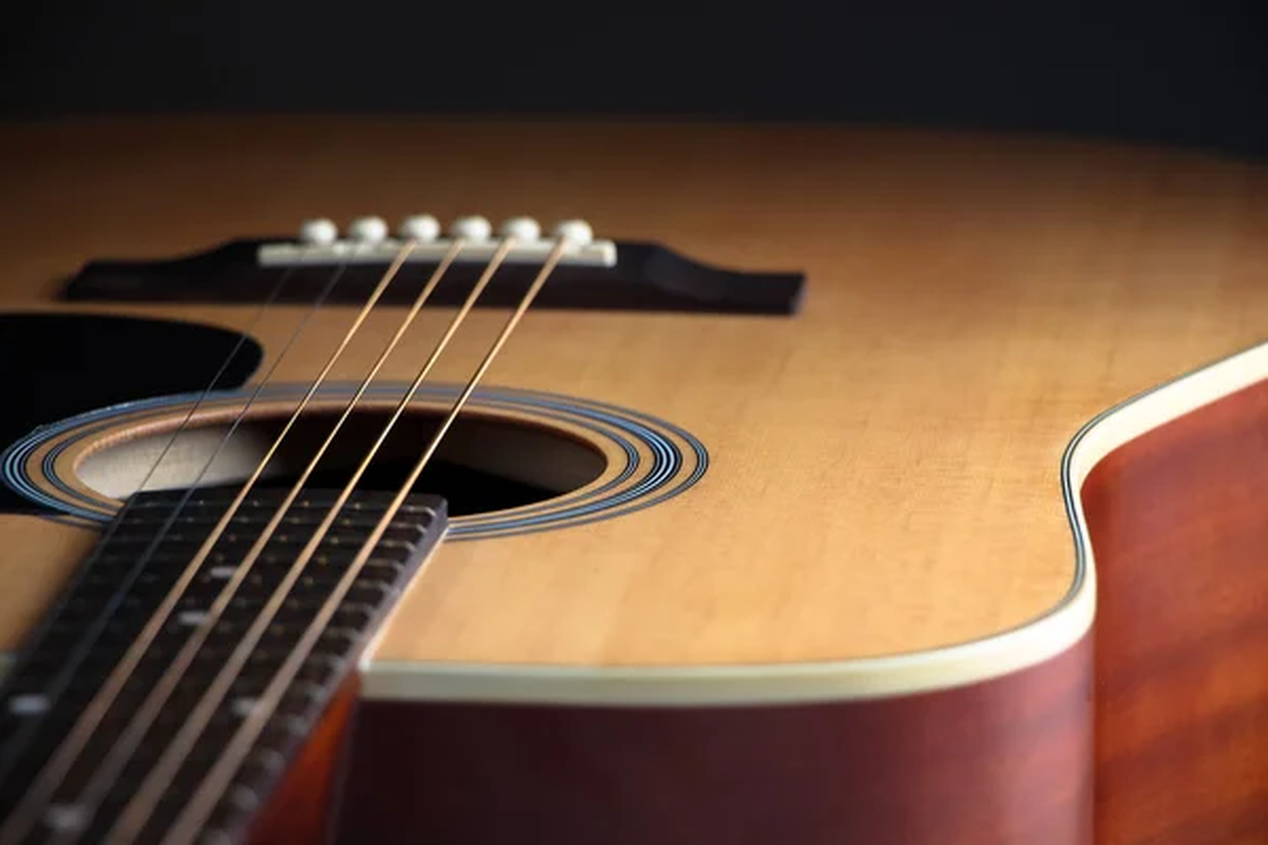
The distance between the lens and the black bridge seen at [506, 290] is 31 in.
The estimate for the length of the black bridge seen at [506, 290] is 6 in.
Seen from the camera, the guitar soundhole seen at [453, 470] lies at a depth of 28 in.
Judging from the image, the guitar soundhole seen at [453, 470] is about 4 in long.
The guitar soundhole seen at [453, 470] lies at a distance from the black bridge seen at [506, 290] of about 3 in.
